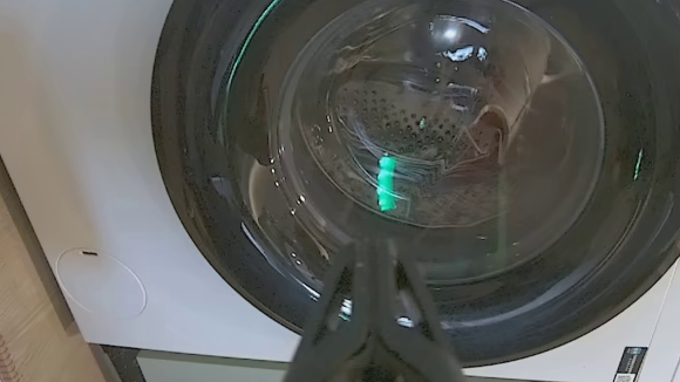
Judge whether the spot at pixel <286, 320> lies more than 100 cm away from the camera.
No.

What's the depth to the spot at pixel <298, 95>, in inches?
Around 20.1 in.

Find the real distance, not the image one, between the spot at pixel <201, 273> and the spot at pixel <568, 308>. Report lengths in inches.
Around 15.2 in.

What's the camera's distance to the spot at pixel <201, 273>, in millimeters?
Around 644 mm.

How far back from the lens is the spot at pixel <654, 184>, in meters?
Around 0.458 m.

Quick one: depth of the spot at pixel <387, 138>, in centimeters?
Around 52.8 cm.

